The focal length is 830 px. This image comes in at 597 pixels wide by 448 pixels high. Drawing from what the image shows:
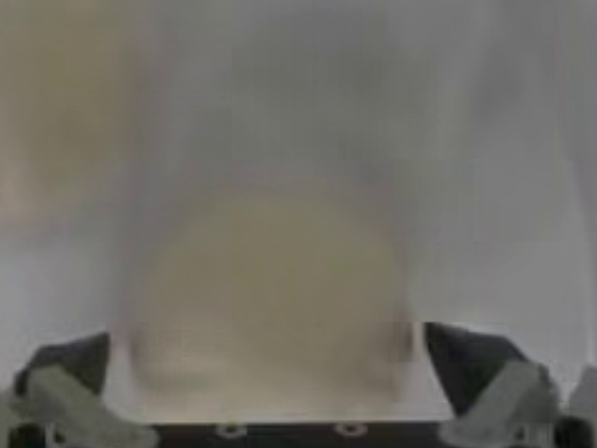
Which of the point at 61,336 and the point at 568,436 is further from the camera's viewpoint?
the point at 61,336

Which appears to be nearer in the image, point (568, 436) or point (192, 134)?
point (568, 436)

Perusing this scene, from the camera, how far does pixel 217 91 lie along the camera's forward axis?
226 millimetres

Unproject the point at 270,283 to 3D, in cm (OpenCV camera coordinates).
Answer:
(-0.9, 1.7, 24.3)

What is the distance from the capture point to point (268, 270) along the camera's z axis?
0.800 feet

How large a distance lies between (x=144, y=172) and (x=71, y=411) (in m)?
0.080

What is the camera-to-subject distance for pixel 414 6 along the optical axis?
232 mm

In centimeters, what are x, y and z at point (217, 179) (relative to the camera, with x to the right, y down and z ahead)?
(-2.3, -1.2, 23.0)

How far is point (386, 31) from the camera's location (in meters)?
0.233

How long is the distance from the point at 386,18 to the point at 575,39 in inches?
2.71

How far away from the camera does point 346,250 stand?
24.6 centimetres

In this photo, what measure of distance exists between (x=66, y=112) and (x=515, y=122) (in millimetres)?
128

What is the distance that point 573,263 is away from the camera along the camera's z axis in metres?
0.258

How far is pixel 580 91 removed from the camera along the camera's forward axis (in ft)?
0.869

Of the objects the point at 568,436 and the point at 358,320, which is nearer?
the point at 568,436

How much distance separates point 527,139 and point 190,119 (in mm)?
99

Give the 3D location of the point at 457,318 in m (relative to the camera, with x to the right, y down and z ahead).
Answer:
(0.046, 0.028, 0.254)

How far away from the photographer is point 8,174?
0.213 meters

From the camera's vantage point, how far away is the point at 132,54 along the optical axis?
0.715 feet

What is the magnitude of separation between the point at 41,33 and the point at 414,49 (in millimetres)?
103
